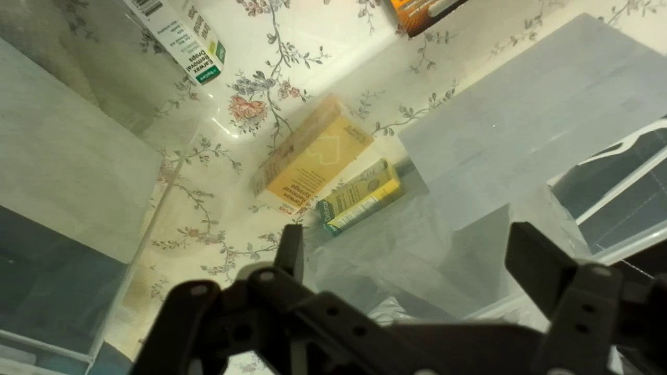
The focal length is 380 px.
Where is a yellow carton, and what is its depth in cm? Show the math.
Location: (309, 159)
Endpoints: (287, 138), (329, 182)
Span in the image = √((329 - 287)² + (182 - 138)²) = 61 px
True span ≈ 6.5 cm
Depth = focal length · true span / span in the image = 380 · 6.5 / 61 = 40.5 cm
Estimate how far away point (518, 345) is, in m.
0.089
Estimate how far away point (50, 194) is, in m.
0.199
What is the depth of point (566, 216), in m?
0.425
